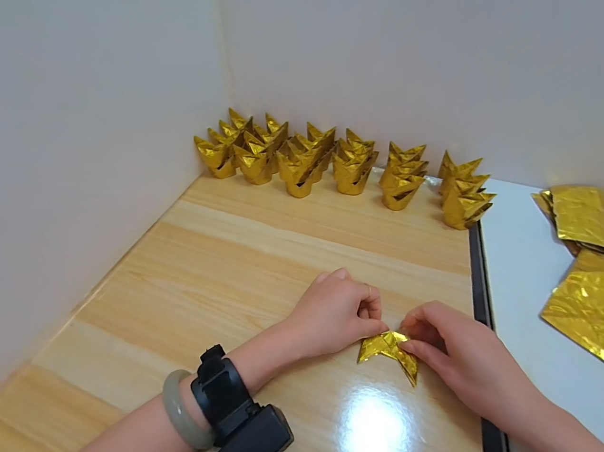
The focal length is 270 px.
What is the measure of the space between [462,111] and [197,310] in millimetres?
720

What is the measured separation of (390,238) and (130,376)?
354 mm

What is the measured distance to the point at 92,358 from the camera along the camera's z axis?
0.942ft

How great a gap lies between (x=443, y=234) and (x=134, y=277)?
43.7cm

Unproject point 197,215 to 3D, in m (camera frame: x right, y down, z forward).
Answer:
(-0.166, -0.017, 0.429)

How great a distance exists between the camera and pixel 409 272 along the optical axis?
36.0 cm

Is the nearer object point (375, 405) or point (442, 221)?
point (375, 405)

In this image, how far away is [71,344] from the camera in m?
0.297

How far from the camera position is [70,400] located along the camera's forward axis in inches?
10.27

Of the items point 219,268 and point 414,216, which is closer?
point 219,268

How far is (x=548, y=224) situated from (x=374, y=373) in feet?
1.144

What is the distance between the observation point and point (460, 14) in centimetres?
56.1

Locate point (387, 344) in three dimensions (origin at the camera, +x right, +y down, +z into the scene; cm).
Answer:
(9.3, 13.0, 29.4)

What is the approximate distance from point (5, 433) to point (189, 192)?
339 mm

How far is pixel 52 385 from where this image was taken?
270 mm

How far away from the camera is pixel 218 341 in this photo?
29.8 centimetres

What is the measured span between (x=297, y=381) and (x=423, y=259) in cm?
22.9

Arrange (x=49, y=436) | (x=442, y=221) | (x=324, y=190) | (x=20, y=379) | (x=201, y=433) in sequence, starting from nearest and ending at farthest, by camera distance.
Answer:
(x=201, y=433)
(x=49, y=436)
(x=20, y=379)
(x=442, y=221)
(x=324, y=190)

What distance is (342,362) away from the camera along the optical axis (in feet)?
0.939

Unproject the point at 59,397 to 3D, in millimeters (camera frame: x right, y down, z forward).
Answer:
(-236, 167, 263)

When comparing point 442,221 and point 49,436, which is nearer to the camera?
point 49,436

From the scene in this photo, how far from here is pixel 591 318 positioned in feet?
0.988

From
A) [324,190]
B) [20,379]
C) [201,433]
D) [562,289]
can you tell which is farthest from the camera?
[324,190]
